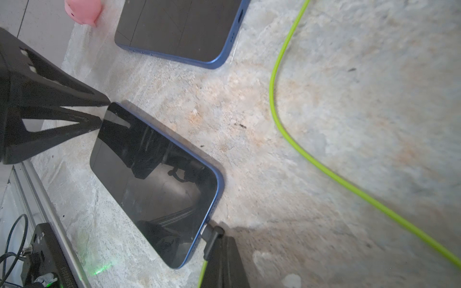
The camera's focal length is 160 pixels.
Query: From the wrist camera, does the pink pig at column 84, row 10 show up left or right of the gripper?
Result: It's left for the pink pig at column 84, row 10.
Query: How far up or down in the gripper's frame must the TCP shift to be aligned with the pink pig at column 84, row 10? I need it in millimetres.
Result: You'd move 150 millimetres up.
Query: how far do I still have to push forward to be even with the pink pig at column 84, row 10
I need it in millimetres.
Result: 205 millimetres ahead.
